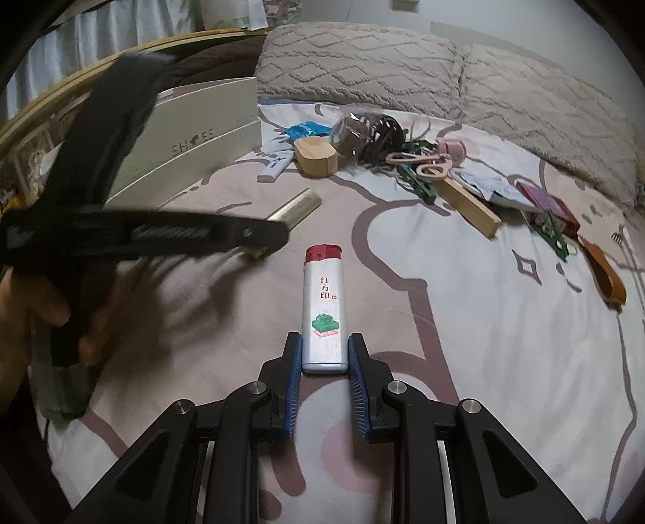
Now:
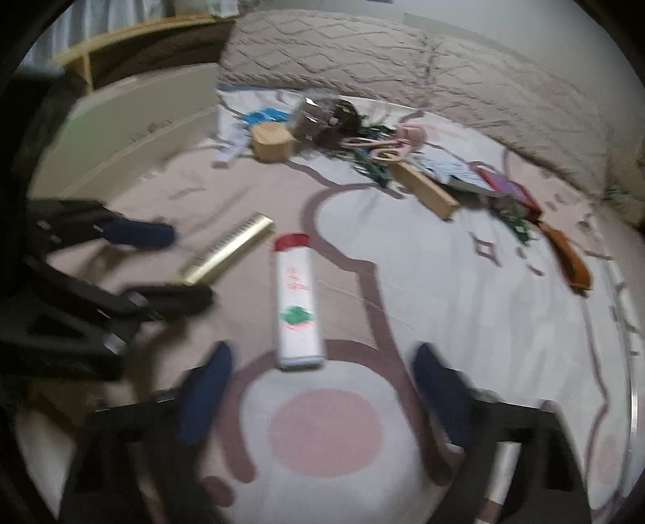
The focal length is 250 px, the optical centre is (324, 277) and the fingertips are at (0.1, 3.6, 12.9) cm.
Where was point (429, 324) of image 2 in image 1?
[476, 343]
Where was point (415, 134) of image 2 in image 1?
[456, 149]
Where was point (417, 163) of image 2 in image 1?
[460, 179]
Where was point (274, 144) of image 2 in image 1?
[319, 158]
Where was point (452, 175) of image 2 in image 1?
[494, 191]
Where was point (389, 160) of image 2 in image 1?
[433, 176]
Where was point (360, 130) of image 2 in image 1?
[402, 145]
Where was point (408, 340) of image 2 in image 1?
[455, 357]
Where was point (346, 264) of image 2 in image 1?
[398, 283]
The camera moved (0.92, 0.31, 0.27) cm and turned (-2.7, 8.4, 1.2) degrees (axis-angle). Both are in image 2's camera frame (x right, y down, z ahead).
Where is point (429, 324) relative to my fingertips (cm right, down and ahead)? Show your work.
In image 1: (476, 343)
Lens distortion: too large to triangulate
Depth ≈ 12.3 cm
Right of the camera ≈ 5.6 cm
Down from the camera ≈ 2.5 cm
Offset = (right, down, depth) - fingertips = (5.6, 2.5, 12.3) - (0.1, 3.6, 12.9) = (5.5, -1.1, -0.6) cm
Is that point where the fingertips would close? no
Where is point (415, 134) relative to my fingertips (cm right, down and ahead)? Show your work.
In image 1: (456, 149)
Lens distortion: too large to triangulate
Depth ≈ 24.8 cm
Right of the camera ≈ 10.9 cm
Down from the camera ≈ -17.1 cm
Offset = (right, down, depth) - fingertips = (10.9, -17.1, 24.8) - (0.1, 3.6, 12.9) = (10.8, -20.7, 11.9) cm
Is that point where the fingertips would close? no
